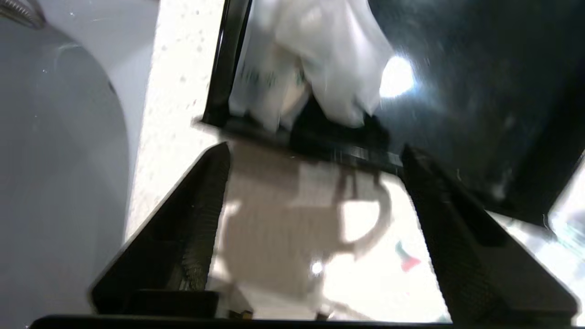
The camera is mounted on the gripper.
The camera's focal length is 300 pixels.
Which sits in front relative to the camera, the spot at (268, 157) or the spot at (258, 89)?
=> the spot at (258, 89)
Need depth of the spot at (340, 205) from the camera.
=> 222 millimetres
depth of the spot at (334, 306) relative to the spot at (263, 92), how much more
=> 57 millimetres
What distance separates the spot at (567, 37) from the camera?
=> 172 millimetres
